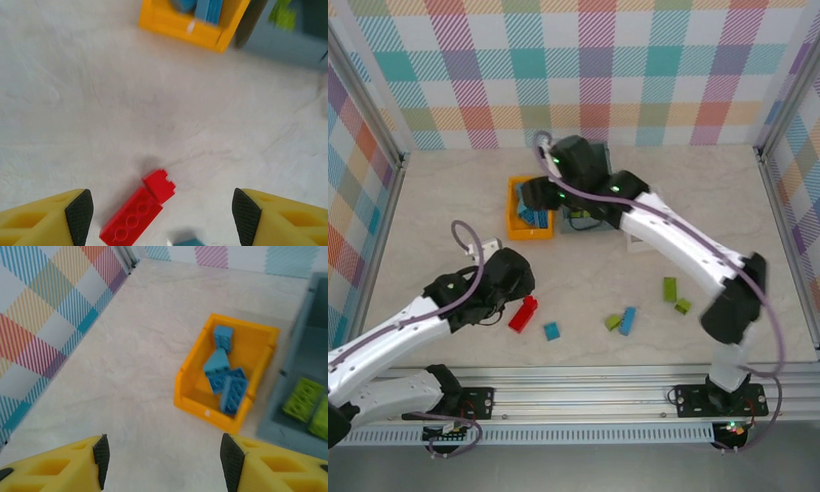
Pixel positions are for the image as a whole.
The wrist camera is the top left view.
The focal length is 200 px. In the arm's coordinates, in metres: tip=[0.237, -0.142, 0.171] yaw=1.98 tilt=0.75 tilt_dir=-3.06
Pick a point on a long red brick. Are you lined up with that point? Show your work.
Long red brick: at (134, 211)
Going straight down, the gripper lands at: (125, 184)
Offset right in the image ≈ 0.008 m
Offset up in the image ≈ -0.027 m
Image right, in the arm's axes = (cos(yaw), sin(yaw)) = (cos(1.98), sin(1.98)) = (-0.398, 0.917)
Image up, in the arm's axes = (-sin(yaw), cos(yaw)) = (-0.917, -0.398)
Move = offset right × image right + offset up × image up = 0.008 × (-0.398, 0.917) + (-0.027) × (-0.917, -0.398) = (0.022, 0.018) m
Goal = tip + move = (0.237, -0.142) + (0.022, 0.018) = (0.259, -0.124) m
Distance to move = √(0.022² + 0.018²) = 0.028 m
Lined up (within 0.02 m)? 0.028 ≥ 0.02, so no
